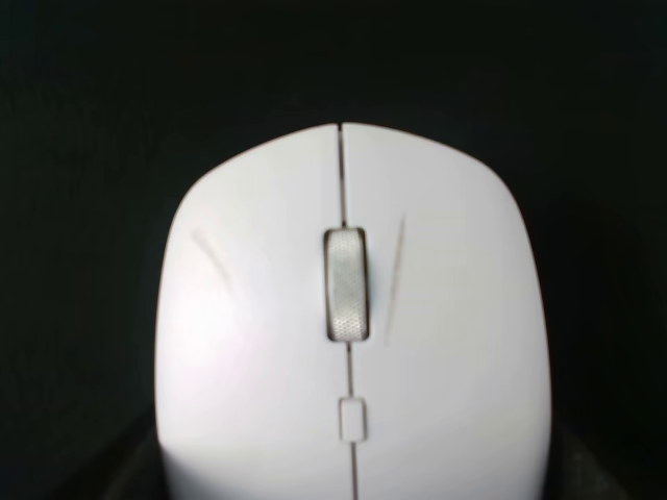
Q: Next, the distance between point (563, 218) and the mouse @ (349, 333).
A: 7.9 cm
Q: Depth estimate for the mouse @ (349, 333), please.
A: 9.9 cm
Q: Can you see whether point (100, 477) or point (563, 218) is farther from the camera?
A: Point (563, 218)
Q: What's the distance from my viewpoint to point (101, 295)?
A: 15.6 cm
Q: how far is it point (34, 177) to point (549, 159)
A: 12.4 cm
